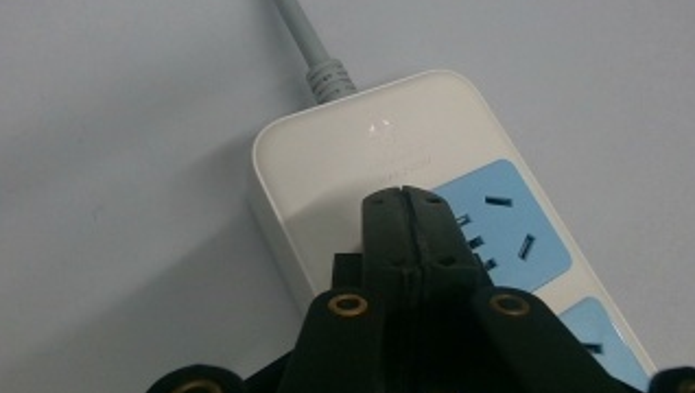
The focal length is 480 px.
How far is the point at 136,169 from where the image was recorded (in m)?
0.136

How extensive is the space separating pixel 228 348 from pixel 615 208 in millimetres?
140

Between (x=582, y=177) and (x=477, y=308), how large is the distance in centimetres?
12.1

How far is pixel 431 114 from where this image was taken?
0.425 ft

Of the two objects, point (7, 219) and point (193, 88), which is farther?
point (193, 88)

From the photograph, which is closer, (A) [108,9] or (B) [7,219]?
(B) [7,219]

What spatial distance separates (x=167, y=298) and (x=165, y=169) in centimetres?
3.7

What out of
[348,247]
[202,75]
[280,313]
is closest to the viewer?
[348,247]

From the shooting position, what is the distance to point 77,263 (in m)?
0.124

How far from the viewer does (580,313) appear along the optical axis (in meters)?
0.117

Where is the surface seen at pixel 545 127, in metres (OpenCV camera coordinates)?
(0.074, -0.026, 0.175)

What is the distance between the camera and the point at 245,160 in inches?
5.69

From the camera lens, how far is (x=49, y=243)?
0.407 feet

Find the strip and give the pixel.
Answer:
(352, 175)

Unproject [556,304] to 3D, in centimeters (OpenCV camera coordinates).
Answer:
(5.2, 2.7, 11.7)

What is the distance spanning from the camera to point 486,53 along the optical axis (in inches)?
7.17

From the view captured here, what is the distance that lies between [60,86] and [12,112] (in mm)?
14

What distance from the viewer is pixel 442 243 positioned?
0.272ft
